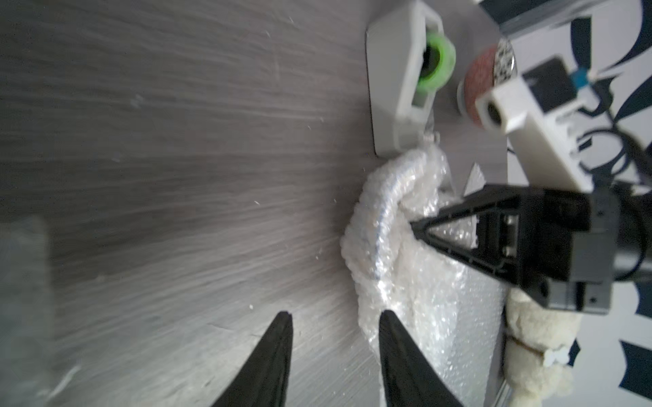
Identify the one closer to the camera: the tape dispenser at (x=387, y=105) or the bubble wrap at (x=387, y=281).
The bubble wrap is the nearer one.

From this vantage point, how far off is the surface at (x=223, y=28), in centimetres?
Roughly 13 centimetres.

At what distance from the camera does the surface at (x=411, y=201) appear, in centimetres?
The camera is 17 centimetres from the surface at (x=411, y=201).

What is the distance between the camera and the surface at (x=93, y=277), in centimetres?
I'd say 10 centimetres.

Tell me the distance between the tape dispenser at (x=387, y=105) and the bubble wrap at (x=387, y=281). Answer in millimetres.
roughly 138 millimetres

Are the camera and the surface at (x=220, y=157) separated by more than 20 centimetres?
nope

